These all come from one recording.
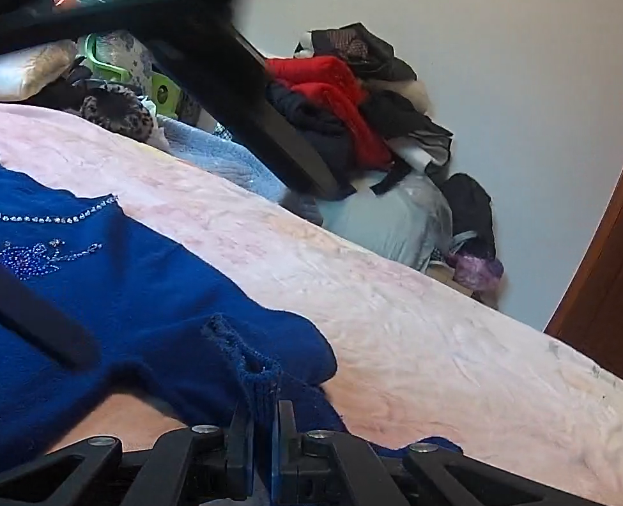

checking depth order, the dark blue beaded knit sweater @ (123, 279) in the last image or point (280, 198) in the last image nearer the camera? dark blue beaded knit sweater @ (123, 279) in the last image
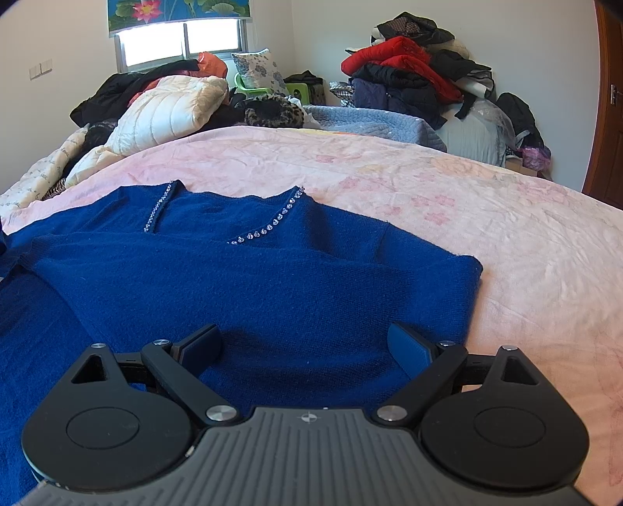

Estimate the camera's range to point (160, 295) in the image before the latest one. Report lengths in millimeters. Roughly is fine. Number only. 301
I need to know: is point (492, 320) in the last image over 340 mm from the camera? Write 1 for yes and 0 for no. 0
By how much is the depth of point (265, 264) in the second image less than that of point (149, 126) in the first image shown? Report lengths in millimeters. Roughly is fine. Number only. 653
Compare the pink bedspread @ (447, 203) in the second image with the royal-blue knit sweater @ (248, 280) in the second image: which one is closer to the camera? royal-blue knit sweater
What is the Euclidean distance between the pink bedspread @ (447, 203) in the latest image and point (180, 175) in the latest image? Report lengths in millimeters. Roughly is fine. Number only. 349
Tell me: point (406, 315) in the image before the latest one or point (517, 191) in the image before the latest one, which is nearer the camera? point (406, 315) in the image before the latest one
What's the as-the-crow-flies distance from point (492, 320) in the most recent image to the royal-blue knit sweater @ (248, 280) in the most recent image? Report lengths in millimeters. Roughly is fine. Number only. 150
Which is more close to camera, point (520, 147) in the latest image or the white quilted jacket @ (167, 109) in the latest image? white quilted jacket @ (167, 109) in the latest image
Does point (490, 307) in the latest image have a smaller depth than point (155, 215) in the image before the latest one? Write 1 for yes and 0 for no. 1
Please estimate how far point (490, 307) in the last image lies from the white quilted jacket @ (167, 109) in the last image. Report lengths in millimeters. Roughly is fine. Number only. 724
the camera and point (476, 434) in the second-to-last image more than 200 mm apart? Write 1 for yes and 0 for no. 1
